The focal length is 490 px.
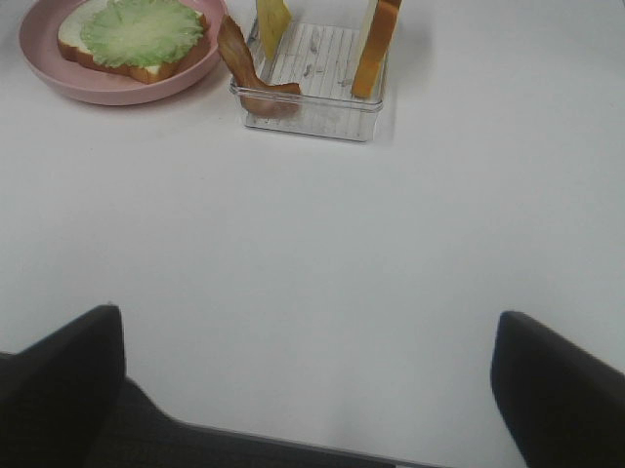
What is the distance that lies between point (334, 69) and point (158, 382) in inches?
13.46

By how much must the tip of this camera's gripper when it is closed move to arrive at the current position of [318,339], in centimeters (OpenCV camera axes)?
(0.4, 5.5, 21.9)

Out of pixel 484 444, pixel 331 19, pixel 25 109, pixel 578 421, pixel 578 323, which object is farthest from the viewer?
pixel 331 19

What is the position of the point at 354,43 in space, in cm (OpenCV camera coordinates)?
(4.4, -18.8, 53.1)

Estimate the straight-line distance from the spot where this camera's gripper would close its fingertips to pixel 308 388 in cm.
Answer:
21.7

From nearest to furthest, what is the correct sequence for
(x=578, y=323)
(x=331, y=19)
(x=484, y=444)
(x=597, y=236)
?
1. (x=484, y=444)
2. (x=578, y=323)
3. (x=597, y=236)
4. (x=331, y=19)

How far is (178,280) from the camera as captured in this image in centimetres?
36.3

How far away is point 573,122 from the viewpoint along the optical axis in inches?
18.41

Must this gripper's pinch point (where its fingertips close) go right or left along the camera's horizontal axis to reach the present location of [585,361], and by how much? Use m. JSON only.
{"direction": "right", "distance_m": 0.052}

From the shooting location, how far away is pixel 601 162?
17.29 inches

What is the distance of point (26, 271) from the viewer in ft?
1.20

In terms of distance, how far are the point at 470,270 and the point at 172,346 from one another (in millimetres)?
224

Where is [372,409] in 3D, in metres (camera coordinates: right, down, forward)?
(0.038, 0.124, 0.315)

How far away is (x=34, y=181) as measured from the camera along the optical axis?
41.3 centimetres

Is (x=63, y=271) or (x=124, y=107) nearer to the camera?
(x=63, y=271)

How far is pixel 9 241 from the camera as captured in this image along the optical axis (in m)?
0.38

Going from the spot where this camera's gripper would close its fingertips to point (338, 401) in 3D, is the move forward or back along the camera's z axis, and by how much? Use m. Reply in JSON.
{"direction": "forward", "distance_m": 0.197}

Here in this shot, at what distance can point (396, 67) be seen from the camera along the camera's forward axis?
509mm

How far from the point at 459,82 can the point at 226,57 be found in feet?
0.79

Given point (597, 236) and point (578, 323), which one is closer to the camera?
point (578, 323)

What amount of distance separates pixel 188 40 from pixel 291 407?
14.15 inches

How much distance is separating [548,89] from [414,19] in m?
0.17

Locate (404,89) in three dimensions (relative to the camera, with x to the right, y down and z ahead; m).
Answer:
(0.092, -0.128, 0.490)

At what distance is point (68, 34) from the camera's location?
1.600 feet

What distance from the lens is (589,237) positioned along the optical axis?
39.3 cm

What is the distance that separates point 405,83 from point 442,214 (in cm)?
16.2
